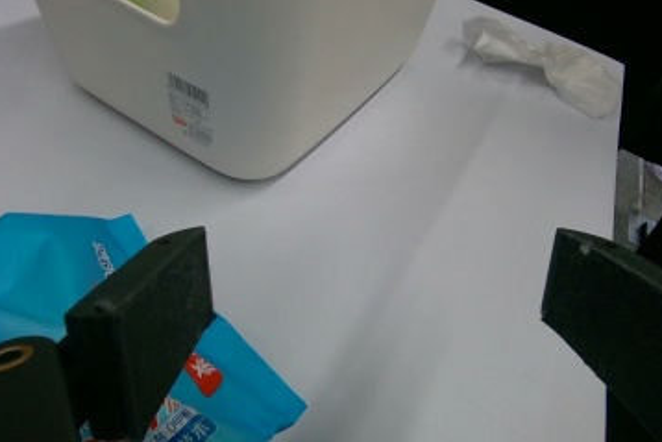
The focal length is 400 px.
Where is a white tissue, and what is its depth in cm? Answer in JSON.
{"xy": [588, 89], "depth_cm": 39.0}
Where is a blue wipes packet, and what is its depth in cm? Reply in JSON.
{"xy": [32, 261], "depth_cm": 11.8}
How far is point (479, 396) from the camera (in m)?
0.190
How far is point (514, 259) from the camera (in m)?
0.249
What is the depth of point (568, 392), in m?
0.201
